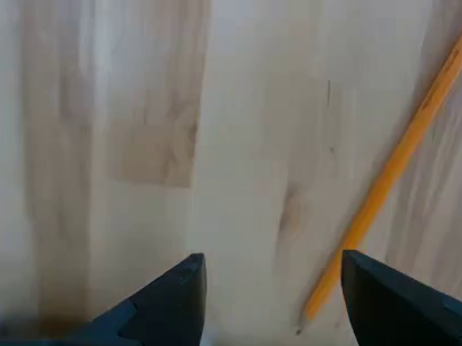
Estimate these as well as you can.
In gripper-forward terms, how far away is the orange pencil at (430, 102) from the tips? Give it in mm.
75 mm in the pointing direction.
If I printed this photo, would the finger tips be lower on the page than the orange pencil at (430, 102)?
Yes.
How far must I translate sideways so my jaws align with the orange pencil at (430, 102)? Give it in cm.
It's 7.7 cm to the right.
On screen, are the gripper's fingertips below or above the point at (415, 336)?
The gripper's fingertips appear above the point at (415, 336) in the frame.
